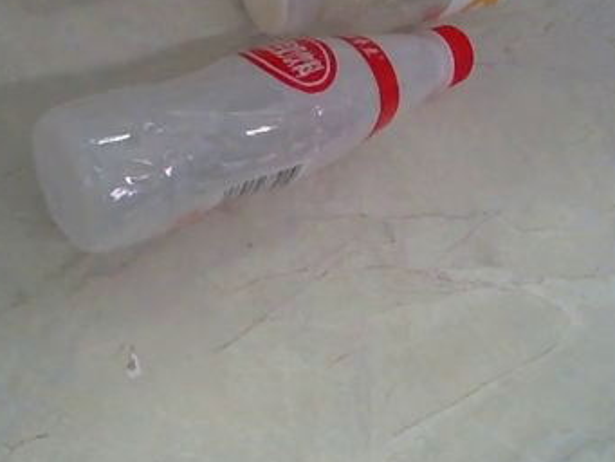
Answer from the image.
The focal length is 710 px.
(1) Give me the depth of the point at (305, 318).
(1) 184 millimeters
(2) 299 millimeters
Solution: (2) 299 millimeters
(2) Depth to the point at (177, 53), please.
(1) 172 millimeters
(2) 301 millimeters
(3) 526 millimeters
Solution: (2) 301 millimeters
(3) Please report the distance between the lens and the point at (385, 219).
(1) 325 millimeters
(2) 676 millimeters
Solution: (1) 325 millimeters
(4) Compute the depth of the point at (462, 255) in camera coordinates.
(1) 731 millimeters
(2) 338 millimeters
Solution: (2) 338 millimeters
(5) Give me the depth of the point at (475, 363).
(1) 93 millimeters
(2) 327 millimeters
(3) 175 millimeters
Solution: (2) 327 millimeters
(6) How far away from the viewer does the point at (567, 435) sit?
(1) 193 millimeters
(2) 110 millimeters
(3) 62 millimeters
(4) 338 millimeters
Solution: (4) 338 millimeters
(7) Using depth, how far is the point at (475, 363) from the point at (305, 318)?
(1) 48 millimeters
(2) 150 millimeters
(3) 27 millimeters
(4) 84 millimeters
Solution: (4) 84 millimeters
(8) how far apart the point at (462, 255) and the point at (385, 219)
(1) 163 millimeters
(2) 84 millimeters
(3) 317 millimeters
(4) 43 millimeters
Solution: (4) 43 millimeters
